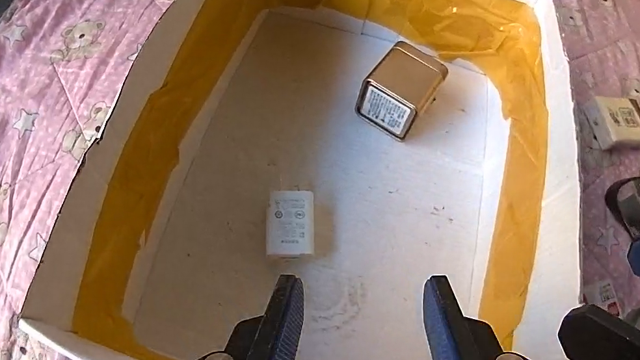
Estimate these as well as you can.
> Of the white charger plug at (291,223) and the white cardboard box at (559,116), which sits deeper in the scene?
the white charger plug
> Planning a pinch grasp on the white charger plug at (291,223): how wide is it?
3.0 centimetres
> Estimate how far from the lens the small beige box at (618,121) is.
33.7 centimetres
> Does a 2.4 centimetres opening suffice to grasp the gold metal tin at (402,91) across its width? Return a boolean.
false
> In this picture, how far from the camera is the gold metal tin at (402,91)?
27.4 centimetres
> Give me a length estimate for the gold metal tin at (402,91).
6.7 centimetres
